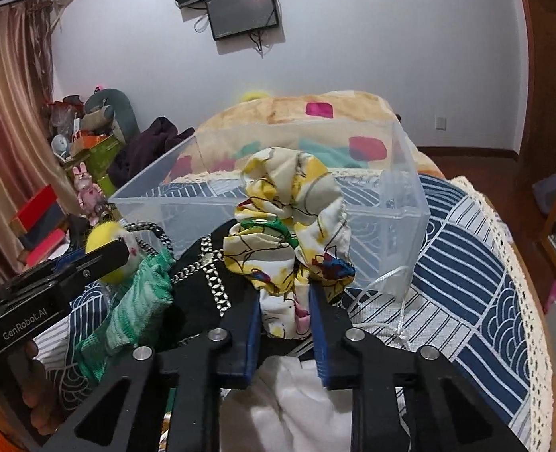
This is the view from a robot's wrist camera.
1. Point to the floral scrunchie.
column 289, row 219
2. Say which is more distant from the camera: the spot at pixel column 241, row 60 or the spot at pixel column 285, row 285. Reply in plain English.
That would be the spot at pixel column 241, row 60.
